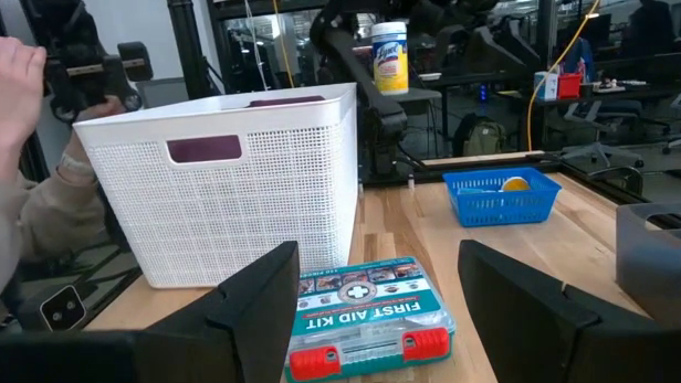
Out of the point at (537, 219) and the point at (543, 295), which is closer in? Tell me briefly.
Going with the point at (543, 295).
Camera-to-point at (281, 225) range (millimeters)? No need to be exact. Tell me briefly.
About 414 mm.
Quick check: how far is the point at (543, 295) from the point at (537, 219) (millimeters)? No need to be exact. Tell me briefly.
It's about 517 mm.
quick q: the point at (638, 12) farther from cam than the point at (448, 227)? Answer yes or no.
Yes.
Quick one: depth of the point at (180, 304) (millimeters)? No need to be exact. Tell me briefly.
That's 438 mm.
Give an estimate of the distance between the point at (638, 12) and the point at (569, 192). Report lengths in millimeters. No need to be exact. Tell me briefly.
Around 3582 mm.
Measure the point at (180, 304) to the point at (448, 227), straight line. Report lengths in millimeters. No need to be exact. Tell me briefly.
Straight line: 383 mm.
